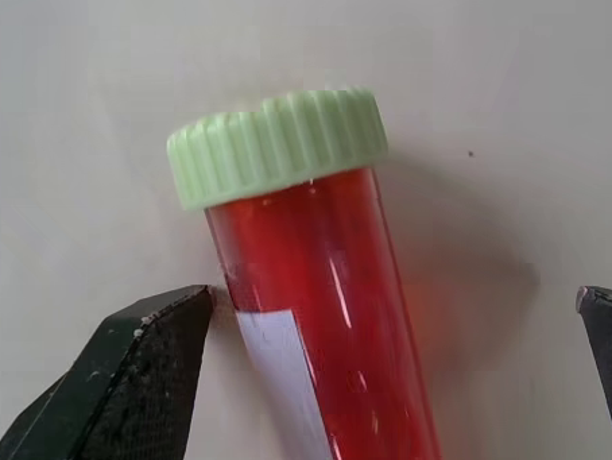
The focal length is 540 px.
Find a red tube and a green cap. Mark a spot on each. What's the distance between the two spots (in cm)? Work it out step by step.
Red tube: at (306, 248), depth ≈ 8.0 cm
Green cap: at (306, 135), depth ≈ 7.7 cm
Difference across the image ≈ 1.6 cm
Depth difference = 8.0 - 7.7 = 0.3 cm
Total distance = √(difference across the image² + depth difference²) = √(1.6² + 0.3²) = 1.6 cm
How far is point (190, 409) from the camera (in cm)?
9.1
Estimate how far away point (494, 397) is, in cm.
11.2
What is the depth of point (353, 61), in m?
0.103
